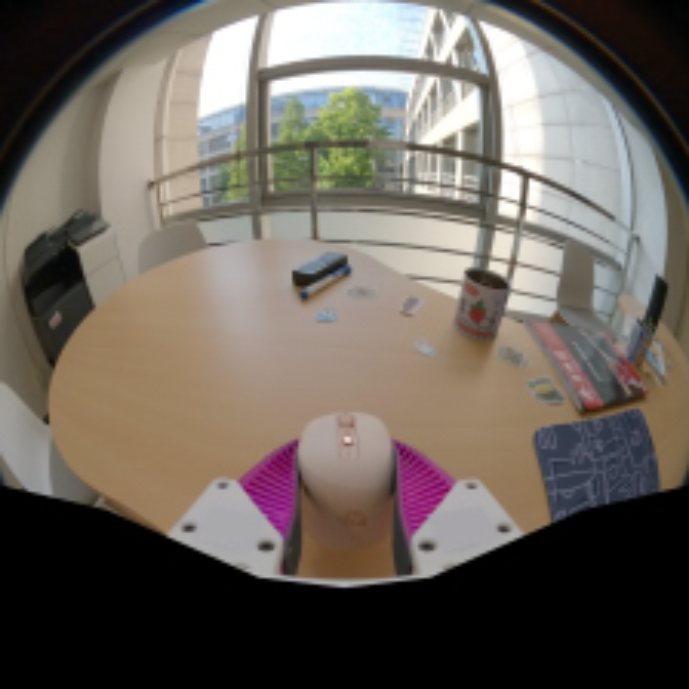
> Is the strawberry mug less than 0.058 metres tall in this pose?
no
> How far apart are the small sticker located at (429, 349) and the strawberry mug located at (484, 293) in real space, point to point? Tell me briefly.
Close to 0.11 metres.
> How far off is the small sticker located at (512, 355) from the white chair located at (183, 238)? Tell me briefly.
Straight line: 1.30 metres.
